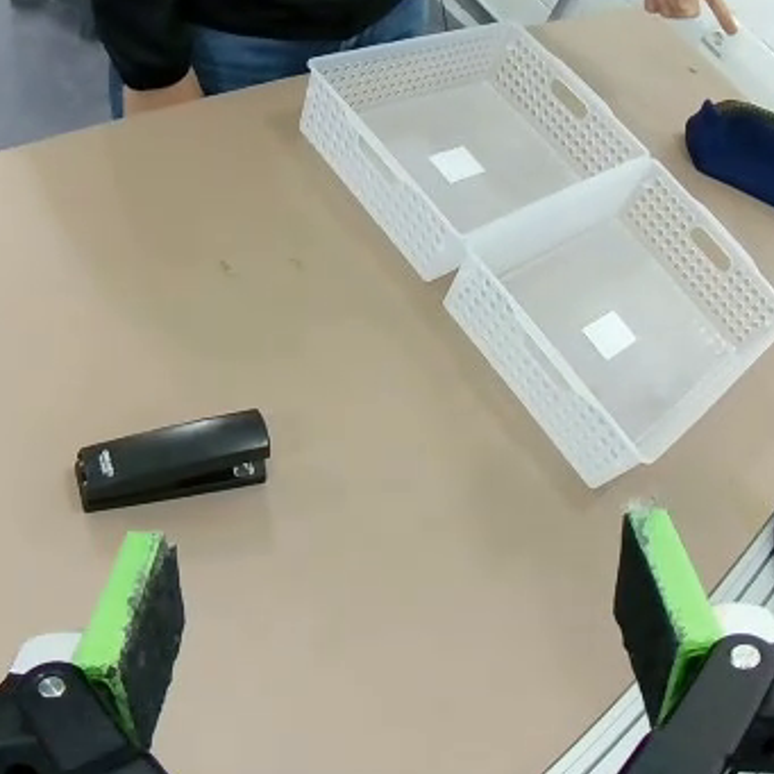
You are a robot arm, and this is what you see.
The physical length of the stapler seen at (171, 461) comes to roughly 0.115 m.
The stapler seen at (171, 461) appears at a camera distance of 0.464 m.
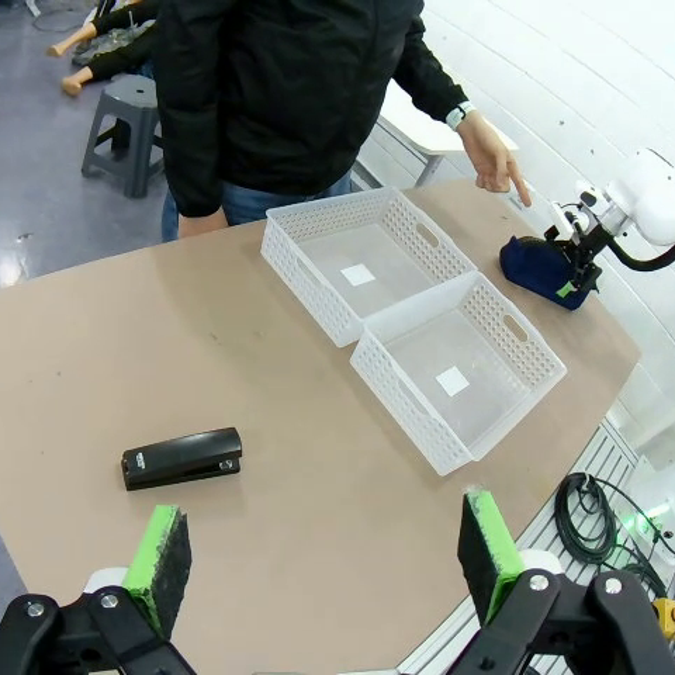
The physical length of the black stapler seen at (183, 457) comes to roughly 0.117 m.
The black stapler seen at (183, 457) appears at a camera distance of 0.466 m.
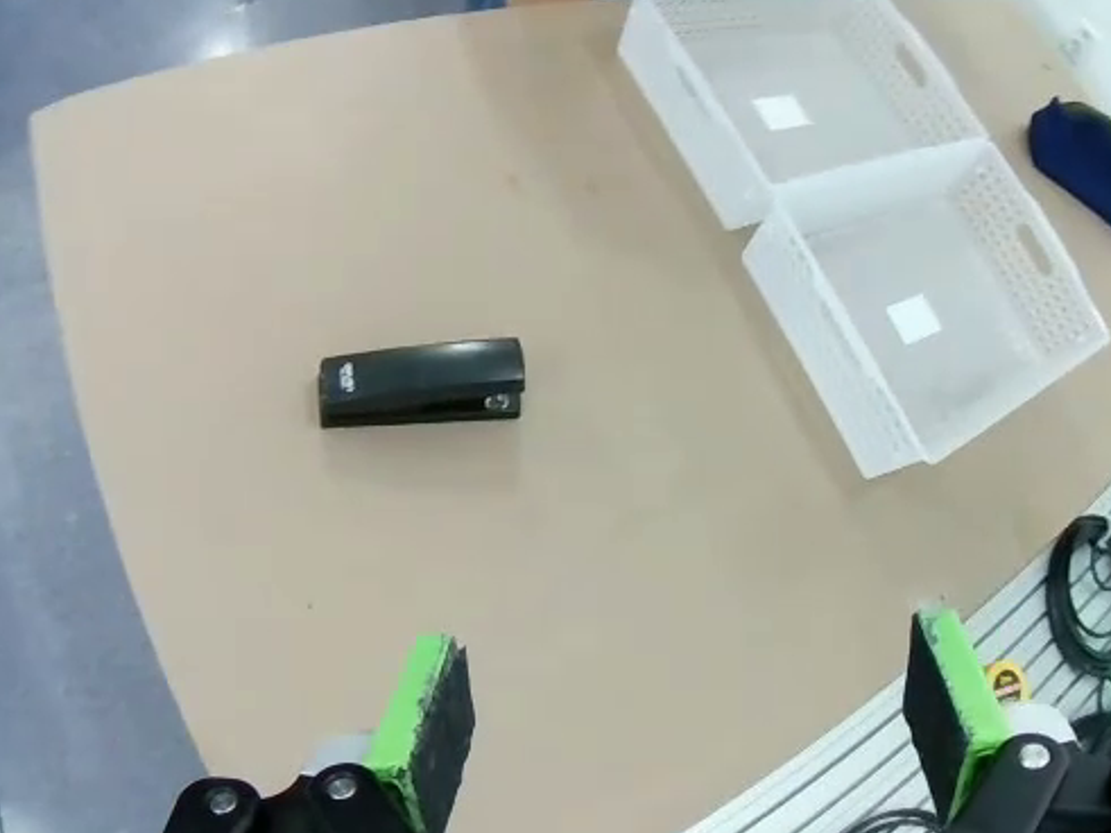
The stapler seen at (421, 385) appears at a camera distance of 0.431 m.
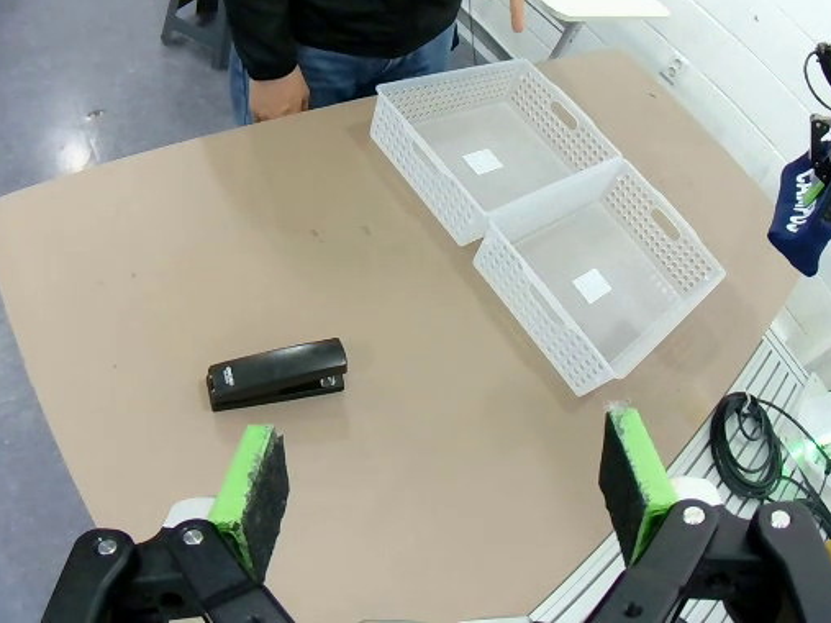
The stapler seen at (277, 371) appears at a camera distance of 0.466 m.
